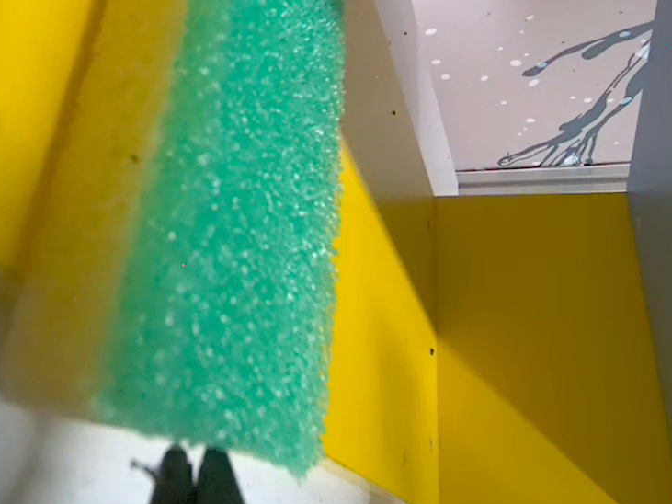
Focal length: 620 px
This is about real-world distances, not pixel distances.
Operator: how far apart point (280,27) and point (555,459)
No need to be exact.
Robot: About 37 cm
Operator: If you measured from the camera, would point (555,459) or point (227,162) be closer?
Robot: Point (227,162)
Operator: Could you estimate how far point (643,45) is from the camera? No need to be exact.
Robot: About 65 cm
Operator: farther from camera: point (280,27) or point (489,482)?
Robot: Point (489,482)
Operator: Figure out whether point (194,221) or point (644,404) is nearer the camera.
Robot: Point (194,221)
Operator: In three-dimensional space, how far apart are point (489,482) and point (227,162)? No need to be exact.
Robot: About 38 cm
